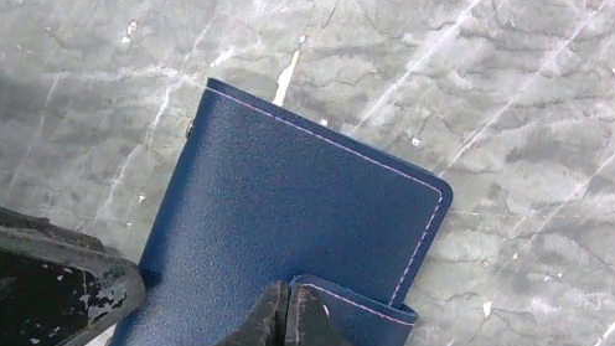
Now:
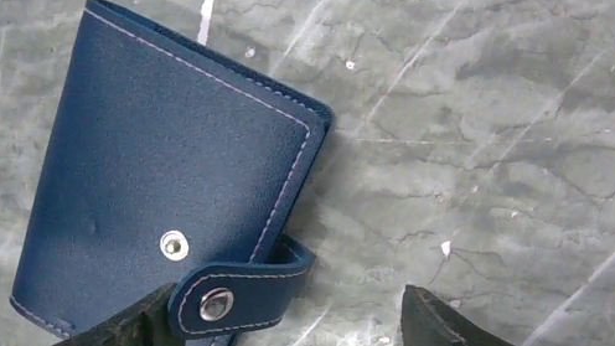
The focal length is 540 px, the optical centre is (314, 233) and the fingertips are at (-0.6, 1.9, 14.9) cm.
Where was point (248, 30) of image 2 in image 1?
[324, 102]
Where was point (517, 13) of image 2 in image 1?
[558, 111]
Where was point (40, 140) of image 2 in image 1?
[79, 191]
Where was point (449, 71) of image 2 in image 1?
[500, 154]
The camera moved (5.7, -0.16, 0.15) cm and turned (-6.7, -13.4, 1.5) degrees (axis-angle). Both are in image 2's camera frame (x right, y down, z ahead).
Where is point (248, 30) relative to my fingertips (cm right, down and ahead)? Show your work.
Same point in image 1: (324, 102)
Lens distortion: small
Corrected for the turn = (324, 102) rotated by (6.7, 13.4, -1.5) degrees = (452, 25)
Disparity in x = 452 − 248 = 204 px
Pixels from centre = 452 − 314 = 138 px
Depth = (focal length × move right − pixels from centre × move ahead) ÷ disparity = (540 × 5.7 − 138 × 0.15) ÷ 204 = (3078 − 20.7) ÷ 204 = 3057.3 ÷ 204 = 15.0 cm
Right of the camera = (x − centre x) × depth ÷ focal length = (248 − 314) × 15.0 ÷ 540 = -1.8 cm
Down from the camera = (y − centre y) × depth ÷ focal length = (30 − 233) × 15.0 ÷ 540 = -5.6 cm
Offset = (right, down, depth) − fingertips = (-1.8, -5.6, 15.0) − (-0.6, 1.9, 14.9) = (-1.2, -7.5, 0.1) cm
Between the fingers? no
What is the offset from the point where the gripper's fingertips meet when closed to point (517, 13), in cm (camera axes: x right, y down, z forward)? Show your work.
Same point in image 1: (558, 111)
Lens distortion: small
Corrected for the turn = (558, 111) rotated by (6.7, 13.4, -1.5) degrees = (741, 8)
Disparity in x = 741 − 517 = 224 px
Pixels from centre = 741 − 314 = 427 px
Depth = (focal length × move right − pixels from centre × move ahead) ÷ disparity = (540 × 5.7 − 427 × 0.15) ÷ 224 = (3078 − 64.05) ÷ 224 = 3013.95 ÷ 224 = 13.5 cm
Right of the camera = (x − centre x) × depth ÷ focal length = (517 − 314) × 13.5 ÷ 540 = 5.1 cm
Down from the camera = (y − centre y) × depth ÷ focal length = (13 − 233) × 13.5 ÷ 540 = -5.5 cm
Offset = (right, down, depth) − fingertips = (5.1, -5.5, 13.5) − (-0.6, 1.9, 14.9) = (5.7, -7.4, -1.4) cm
Between the fingers? no
